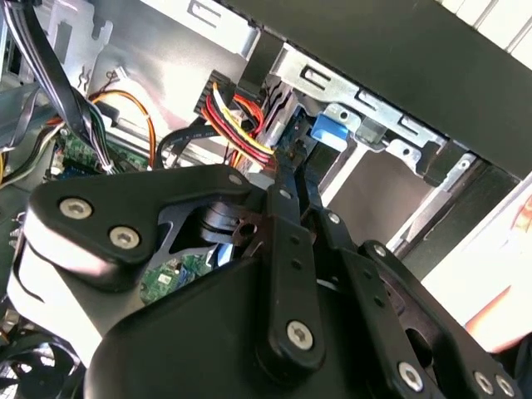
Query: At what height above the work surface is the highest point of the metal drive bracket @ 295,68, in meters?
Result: Its top is 0.168 meters up.
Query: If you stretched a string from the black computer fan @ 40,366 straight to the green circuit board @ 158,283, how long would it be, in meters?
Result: About 0.134 meters apart.
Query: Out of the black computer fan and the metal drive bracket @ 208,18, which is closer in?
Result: The metal drive bracket is in front.
